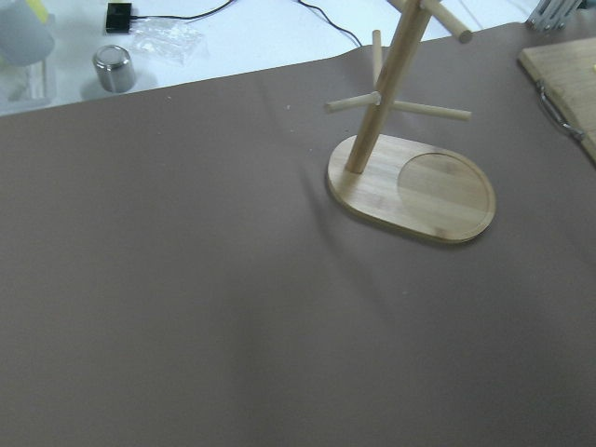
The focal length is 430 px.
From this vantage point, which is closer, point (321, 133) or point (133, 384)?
point (133, 384)

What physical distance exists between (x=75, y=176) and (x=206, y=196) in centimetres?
15.5

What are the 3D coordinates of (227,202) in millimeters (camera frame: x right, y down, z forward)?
(-85, -28, 521)

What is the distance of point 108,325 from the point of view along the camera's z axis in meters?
0.437

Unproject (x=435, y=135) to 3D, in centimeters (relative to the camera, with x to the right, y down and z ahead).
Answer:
(19.3, -12.8, 61.1)

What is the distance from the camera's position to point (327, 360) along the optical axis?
44.6 cm

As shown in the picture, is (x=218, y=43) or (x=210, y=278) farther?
(x=218, y=43)

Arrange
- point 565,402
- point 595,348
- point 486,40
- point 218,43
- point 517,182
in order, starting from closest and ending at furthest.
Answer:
point 565,402, point 595,348, point 517,182, point 486,40, point 218,43

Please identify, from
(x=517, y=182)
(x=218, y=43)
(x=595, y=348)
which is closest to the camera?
(x=595, y=348)

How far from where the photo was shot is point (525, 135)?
630mm

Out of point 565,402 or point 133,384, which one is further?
point 565,402

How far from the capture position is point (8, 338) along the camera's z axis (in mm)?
420

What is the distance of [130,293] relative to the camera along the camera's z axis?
455mm

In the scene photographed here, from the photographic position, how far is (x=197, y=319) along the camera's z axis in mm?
450

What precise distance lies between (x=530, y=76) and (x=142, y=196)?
61.9 cm

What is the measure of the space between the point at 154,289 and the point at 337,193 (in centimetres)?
24.0

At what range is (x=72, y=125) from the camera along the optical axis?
549 mm

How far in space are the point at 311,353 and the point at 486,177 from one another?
328mm

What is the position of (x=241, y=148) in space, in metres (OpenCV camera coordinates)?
(-0.074, -0.101, 0.561)

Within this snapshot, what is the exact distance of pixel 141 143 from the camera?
1.794 ft

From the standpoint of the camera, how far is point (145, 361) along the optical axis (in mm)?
425

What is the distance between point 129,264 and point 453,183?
0.407 meters

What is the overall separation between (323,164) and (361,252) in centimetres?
13.2
